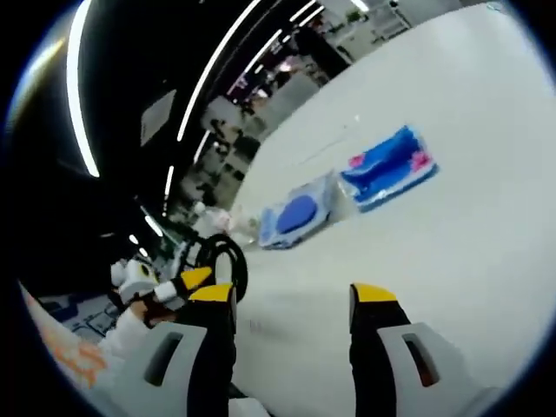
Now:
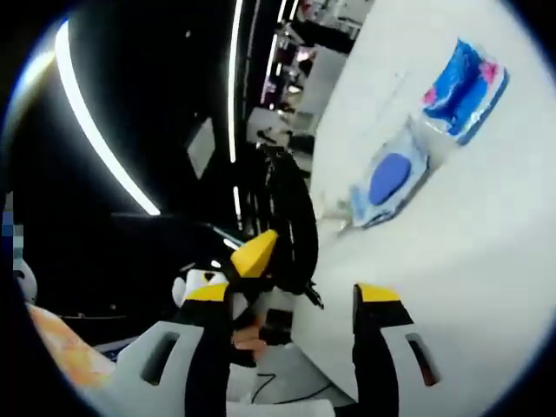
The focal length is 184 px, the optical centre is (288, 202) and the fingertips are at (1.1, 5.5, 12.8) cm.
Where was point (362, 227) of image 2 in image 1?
[264, 247]
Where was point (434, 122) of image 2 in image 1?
[346, 186]
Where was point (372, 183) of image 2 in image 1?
[282, 213]
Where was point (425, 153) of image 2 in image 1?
[328, 208]
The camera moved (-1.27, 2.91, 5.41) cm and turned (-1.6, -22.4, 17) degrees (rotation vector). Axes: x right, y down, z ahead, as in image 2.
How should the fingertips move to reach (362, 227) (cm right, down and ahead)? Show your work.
Same point in image 1: (264, 247)
Lens distortion: too large to triangulate
Estimated depth: about 34.7 cm
Right of the camera: about 15.0 cm
Down from the camera: about 4.9 cm
Offset = (right, down, depth) - fingertips = (15.0, 4.9, 34.7) - (1.1, 5.5, 12.8) = (13.9, -0.6, 21.9) cm
Between the fingers? no
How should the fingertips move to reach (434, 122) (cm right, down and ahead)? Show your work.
Same point in image 1: (346, 186)
Lens distortion: too large to triangulate
Estimated depth: about 15.4 cm
Right of the camera: about 17.8 cm
Down from the camera: about -9.7 cm
Offset = (right, down, depth) - fingertips = (17.8, -9.7, 15.4) - (1.1, 5.5, 12.8) = (16.7, -15.2, 2.6) cm
Between the fingers? no
